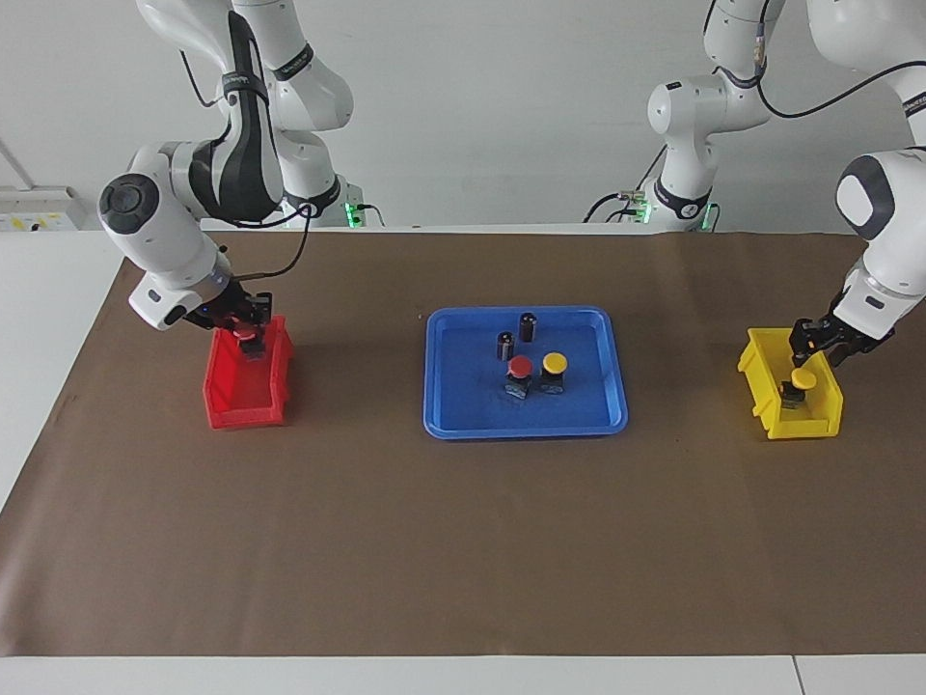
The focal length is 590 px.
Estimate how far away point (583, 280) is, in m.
1.173
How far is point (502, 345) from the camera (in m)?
1.038
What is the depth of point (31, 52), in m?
1.520
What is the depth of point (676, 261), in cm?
120.5
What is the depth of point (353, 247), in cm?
121.3
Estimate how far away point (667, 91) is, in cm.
111.1
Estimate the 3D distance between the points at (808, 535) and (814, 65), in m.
1.355
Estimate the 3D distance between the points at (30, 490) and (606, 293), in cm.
101.0
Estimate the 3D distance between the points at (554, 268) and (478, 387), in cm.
31.9
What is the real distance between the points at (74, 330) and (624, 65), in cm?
144.0
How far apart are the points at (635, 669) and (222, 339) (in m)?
0.800
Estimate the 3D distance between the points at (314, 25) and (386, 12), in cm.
18.4
